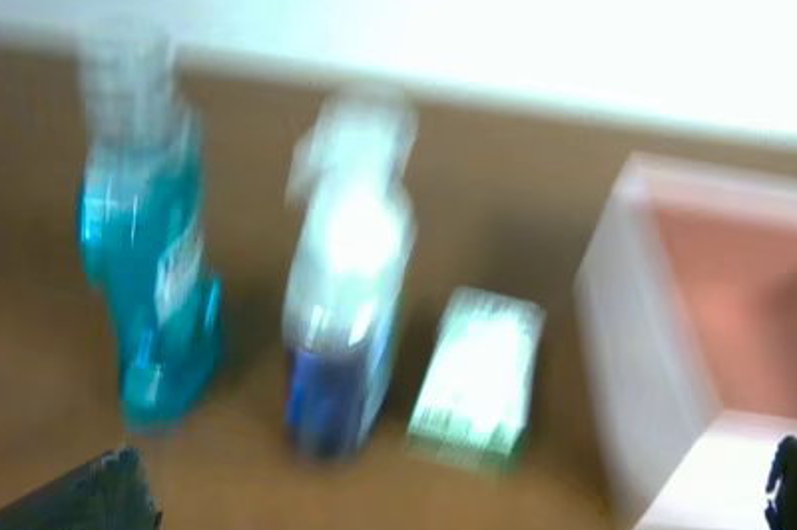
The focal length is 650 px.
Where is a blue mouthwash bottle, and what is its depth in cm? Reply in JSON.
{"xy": [142, 178], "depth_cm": 23.7}
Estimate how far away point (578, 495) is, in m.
0.324
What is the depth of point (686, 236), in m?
0.426
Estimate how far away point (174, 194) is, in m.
0.249
